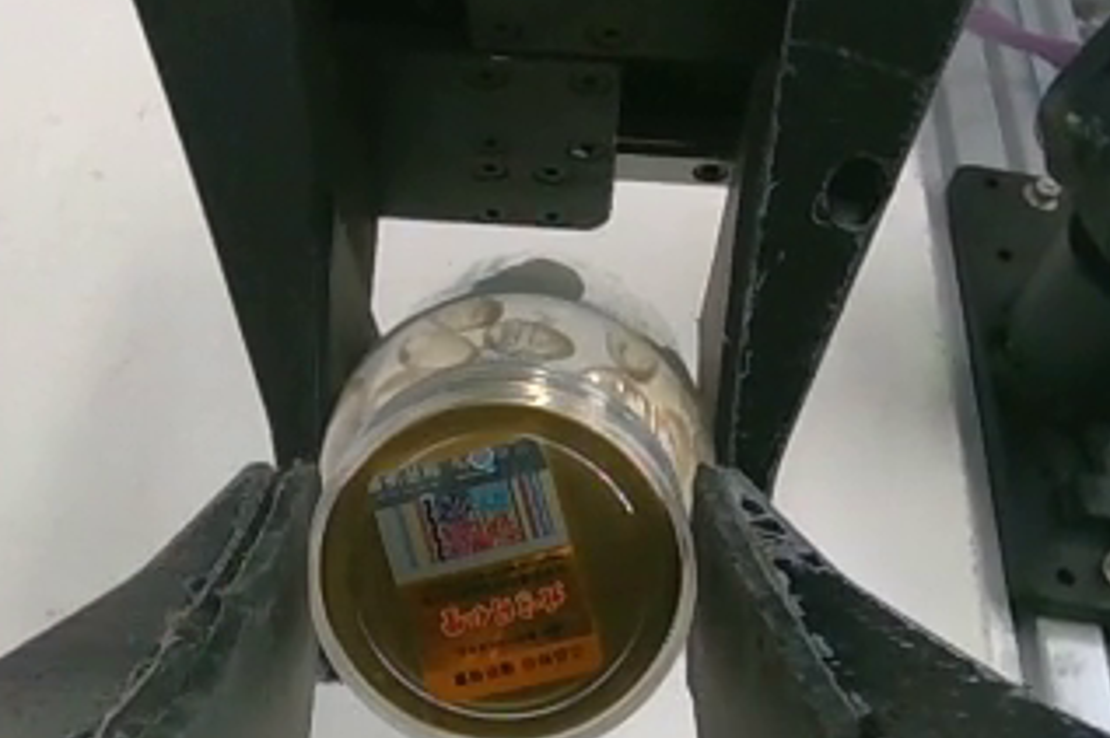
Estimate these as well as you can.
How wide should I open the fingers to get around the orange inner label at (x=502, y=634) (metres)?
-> 0.012 m
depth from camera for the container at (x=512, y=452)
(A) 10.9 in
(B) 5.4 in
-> (B) 5.4 in
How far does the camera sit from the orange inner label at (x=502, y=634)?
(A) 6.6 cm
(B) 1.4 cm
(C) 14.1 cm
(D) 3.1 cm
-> (C) 14.1 cm
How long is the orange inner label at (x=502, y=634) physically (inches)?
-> 0.7 in
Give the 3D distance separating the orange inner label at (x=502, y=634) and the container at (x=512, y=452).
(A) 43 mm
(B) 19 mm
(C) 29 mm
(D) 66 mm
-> (B) 19 mm
